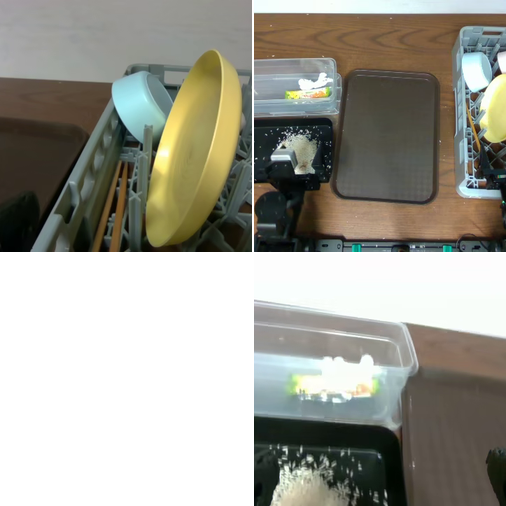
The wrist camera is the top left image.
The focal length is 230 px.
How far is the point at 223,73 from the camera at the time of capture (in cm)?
14.5

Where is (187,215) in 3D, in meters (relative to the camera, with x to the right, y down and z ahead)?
(0.038, 0.055, 0.138)

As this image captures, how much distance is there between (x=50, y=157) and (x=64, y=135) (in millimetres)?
59

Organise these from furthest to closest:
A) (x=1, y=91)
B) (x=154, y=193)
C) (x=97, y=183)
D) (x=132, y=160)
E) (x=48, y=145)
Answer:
(x=1, y=91)
(x=48, y=145)
(x=132, y=160)
(x=154, y=193)
(x=97, y=183)

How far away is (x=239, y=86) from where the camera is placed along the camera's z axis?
0.149 m

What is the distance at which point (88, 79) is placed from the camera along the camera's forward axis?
0.626 m

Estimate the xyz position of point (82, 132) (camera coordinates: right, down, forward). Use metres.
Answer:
(-0.077, 0.011, 0.418)

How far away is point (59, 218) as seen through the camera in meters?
0.170

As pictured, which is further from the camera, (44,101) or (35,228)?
(44,101)

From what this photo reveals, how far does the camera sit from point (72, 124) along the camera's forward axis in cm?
43.2

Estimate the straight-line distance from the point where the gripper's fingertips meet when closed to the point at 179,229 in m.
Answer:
0.065

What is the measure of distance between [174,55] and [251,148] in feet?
1.042

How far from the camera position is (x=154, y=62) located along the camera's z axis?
0.575m

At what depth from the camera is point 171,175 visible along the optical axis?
0.901ft

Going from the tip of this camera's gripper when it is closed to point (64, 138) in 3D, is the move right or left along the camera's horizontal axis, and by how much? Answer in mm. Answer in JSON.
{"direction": "left", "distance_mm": 115}

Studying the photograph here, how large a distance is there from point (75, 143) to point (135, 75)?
0.159 m

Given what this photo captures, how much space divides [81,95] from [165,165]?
337 millimetres

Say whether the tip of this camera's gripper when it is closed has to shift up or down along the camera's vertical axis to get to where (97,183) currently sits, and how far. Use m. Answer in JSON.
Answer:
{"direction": "down", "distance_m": 0.028}

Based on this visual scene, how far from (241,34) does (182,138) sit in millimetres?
391

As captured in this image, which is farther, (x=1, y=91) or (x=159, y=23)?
(x=1, y=91)

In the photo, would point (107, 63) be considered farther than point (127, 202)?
Yes

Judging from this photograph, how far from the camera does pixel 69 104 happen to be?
1.710ft

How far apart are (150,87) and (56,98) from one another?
303 millimetres

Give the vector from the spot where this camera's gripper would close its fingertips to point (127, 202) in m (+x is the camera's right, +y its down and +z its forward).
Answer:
(-0.006, 0.061, 0.189)

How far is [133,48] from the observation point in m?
0.565

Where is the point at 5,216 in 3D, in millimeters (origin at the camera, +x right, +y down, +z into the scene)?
(-39, 29, 77)

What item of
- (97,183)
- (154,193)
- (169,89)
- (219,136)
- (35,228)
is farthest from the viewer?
(169,89)
